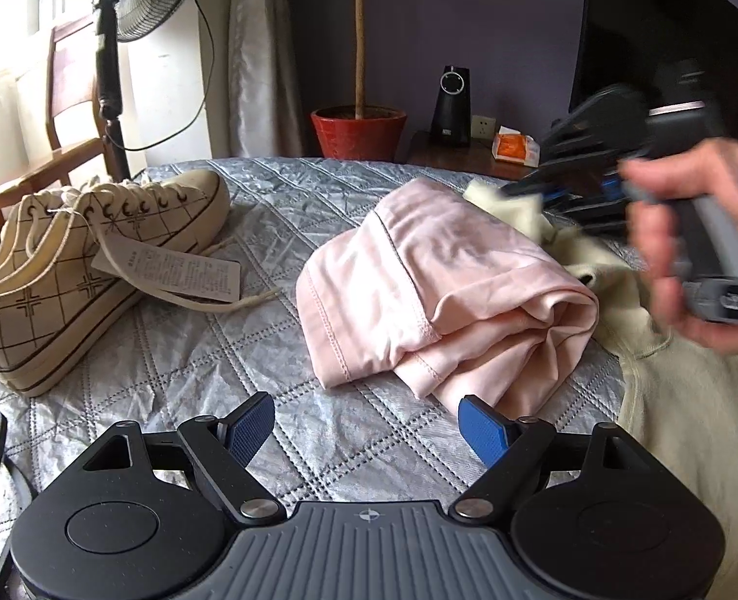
If I'm looking through this camera, how far away is the spot at pixel (244,101)? Tell me briefly. It's about 82.6 cm away.
Tell me how far into the scene the paper tag @ (175,270) sits, measured from the camera. Tell me briefly. Maybe 22.0 cm.
What is the distance between the quilted silver bedspread @ (185,360) and the paper tag @ (175,270), measured point to point? Tell me briefly. Roughly 6.8 cm.
If you measured from the camera, would the spot at pixel (580,200) or the quilted silver bedspread @ (185,360) be closer? Tell me briefly. The quilted silver bedspread @ (185,360) is nearer the lens.
How much distance separates the camera from the pink garment @ (438,292)? Tell me briefly. Roughly 17.8 cm from the viewpoint.
In this photo, does the red plant pot @ (358,131) lie less than 39 cm from the point the shot was taken from? No
Which one is closer up, the spot at pixel (85,146) or the spot at pixel (510,409)? Tell me briefly. The spot at pixel (510,409) is closer to the camera.
